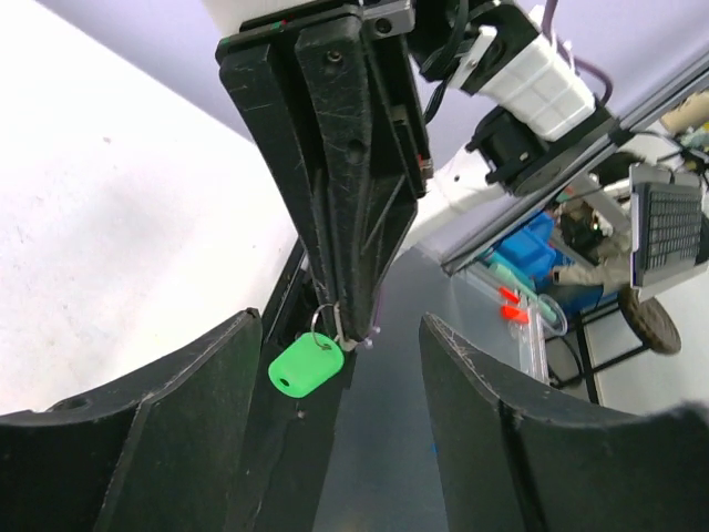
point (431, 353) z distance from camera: 12.4 centimetres
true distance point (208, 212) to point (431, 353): 60.3 centimetres
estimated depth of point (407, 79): 18.5 centimetres
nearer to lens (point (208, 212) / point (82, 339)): point (82, 339)
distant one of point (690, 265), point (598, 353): point (598, 353)
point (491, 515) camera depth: 7.5 centimetres
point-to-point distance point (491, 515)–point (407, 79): 16.6 centimetres
